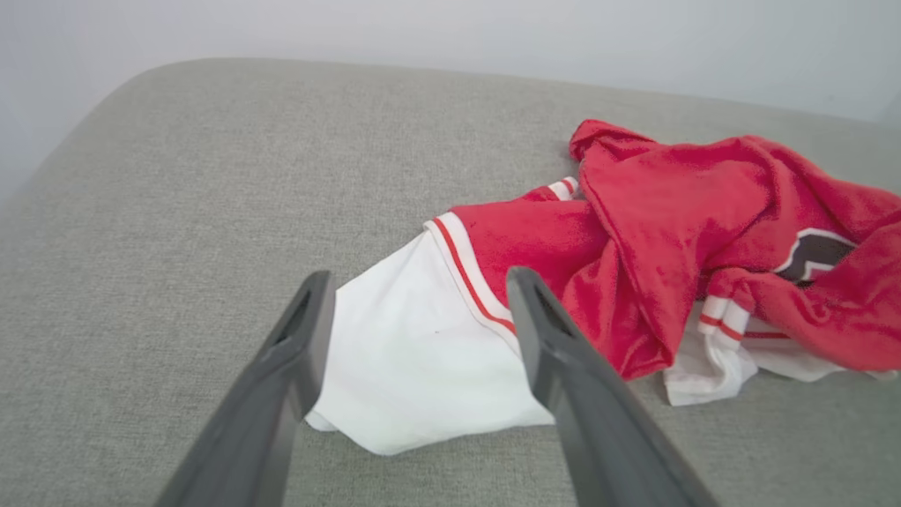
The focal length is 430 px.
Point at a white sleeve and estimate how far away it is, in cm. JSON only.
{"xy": [408, 352], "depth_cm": 20.8}
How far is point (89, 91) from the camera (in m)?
0.627
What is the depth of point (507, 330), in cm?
21.3
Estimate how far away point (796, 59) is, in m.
0.593
